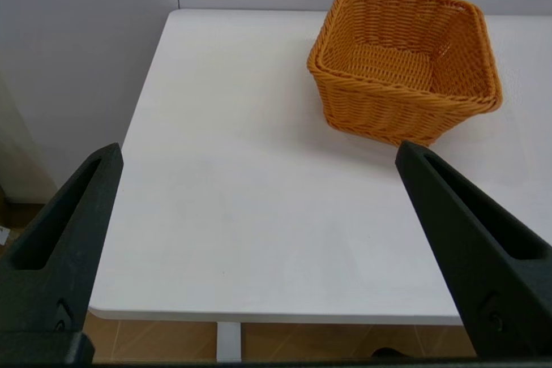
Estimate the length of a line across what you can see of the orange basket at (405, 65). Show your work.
Actual size ≈ 19.6 cm
Edges: (308, 57), (500, 81)
Apparent size = √((500 - 308)² + (81 - 57)²) = 193 px
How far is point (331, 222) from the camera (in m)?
0.354
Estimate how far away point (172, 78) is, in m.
0.524
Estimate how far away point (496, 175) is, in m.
0.402
